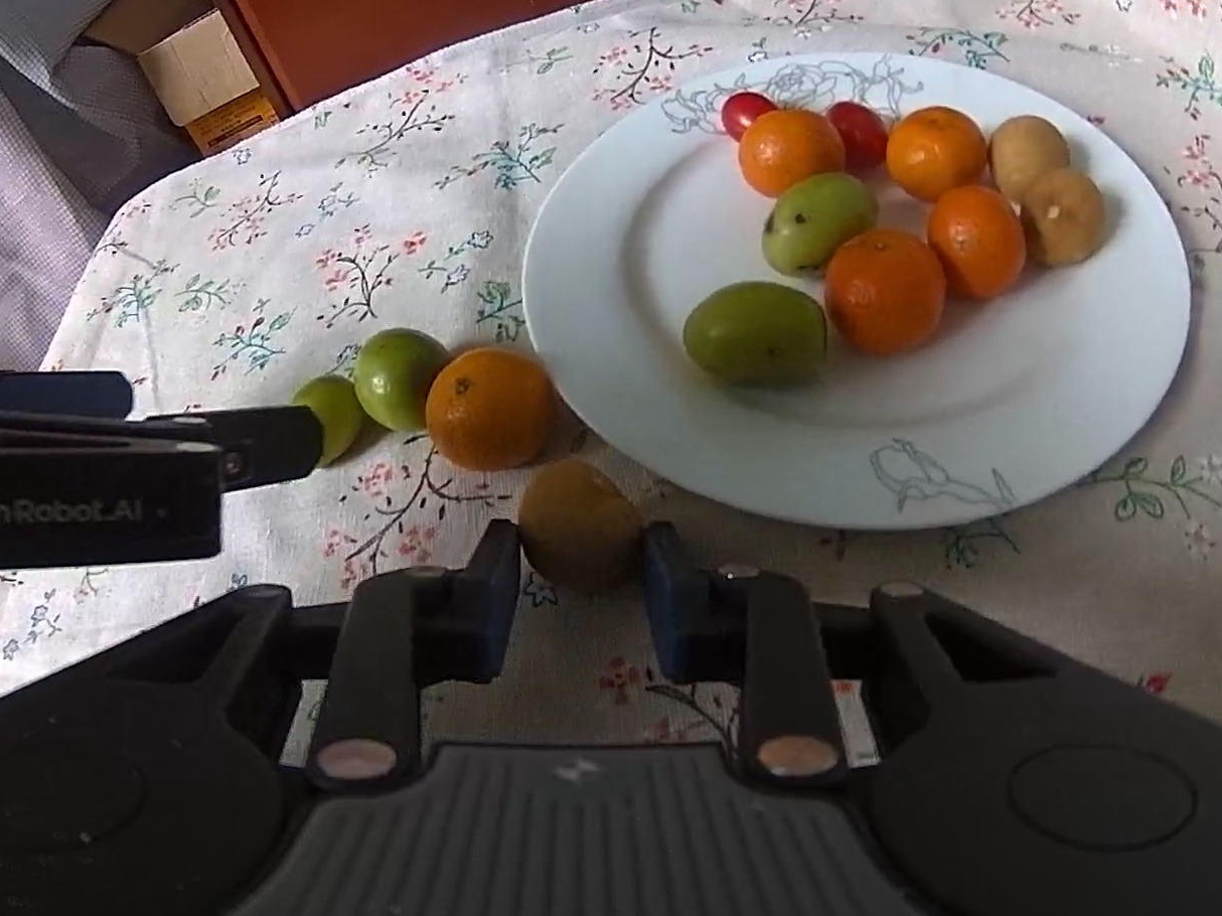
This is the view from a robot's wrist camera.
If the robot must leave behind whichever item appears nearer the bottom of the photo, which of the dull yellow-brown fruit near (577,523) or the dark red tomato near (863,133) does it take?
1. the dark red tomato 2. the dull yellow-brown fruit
1. the dark red tomato
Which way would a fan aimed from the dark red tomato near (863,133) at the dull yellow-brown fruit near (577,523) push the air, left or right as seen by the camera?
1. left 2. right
1. left
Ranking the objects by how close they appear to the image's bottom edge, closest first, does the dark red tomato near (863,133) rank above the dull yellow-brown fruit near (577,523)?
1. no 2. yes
1. no
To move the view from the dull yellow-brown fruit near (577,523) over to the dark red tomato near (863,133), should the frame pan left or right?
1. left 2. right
2. right
